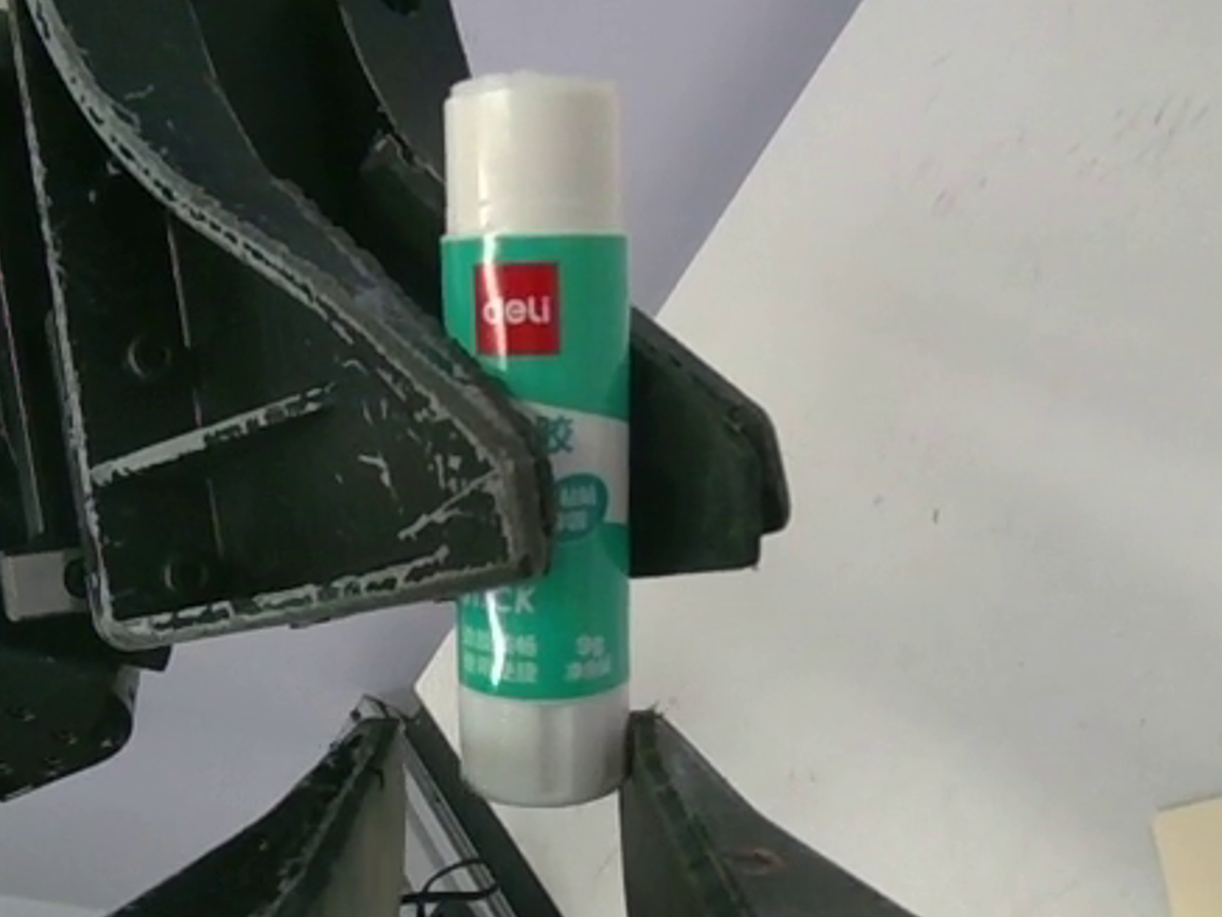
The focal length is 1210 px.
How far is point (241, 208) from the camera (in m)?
0.14
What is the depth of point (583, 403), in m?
0.12
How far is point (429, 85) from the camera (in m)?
0.18
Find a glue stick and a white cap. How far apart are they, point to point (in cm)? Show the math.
Glue stick: at (532, 255), depth ≈ 11.4 cm
White cap: at (532, 124), depth ≈ 11.3 cm
Gap in the image plane ≈ 1.2 cm
Depth gap = 11.4 - 11.3 = 0.1 cm
Distance = √(gap in the image plane² + depth gap²) = √(1.2² + 0.1²) = 1.2 cm
